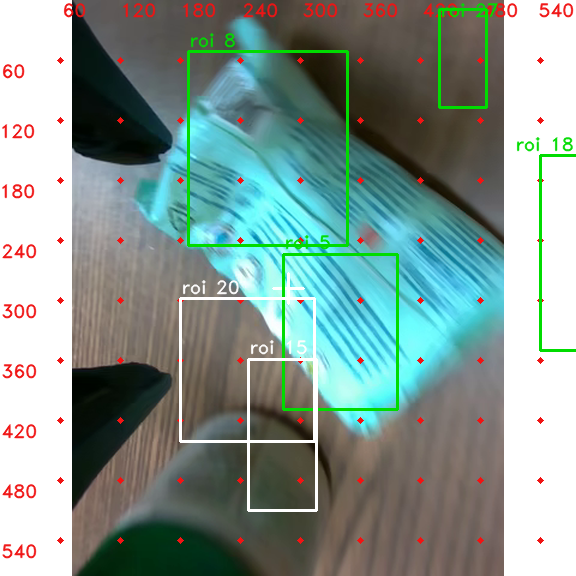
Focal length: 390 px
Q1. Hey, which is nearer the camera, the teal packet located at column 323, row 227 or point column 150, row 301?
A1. teal packet located at column 323, row 227

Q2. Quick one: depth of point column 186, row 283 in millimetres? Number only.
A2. 171

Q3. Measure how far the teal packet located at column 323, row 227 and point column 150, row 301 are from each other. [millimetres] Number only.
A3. 102

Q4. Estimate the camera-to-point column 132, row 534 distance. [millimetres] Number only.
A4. 116

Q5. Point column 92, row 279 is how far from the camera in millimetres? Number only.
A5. 186

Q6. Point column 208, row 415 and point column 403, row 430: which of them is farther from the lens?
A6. point column 208, row 415

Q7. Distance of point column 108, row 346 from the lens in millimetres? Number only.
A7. 193

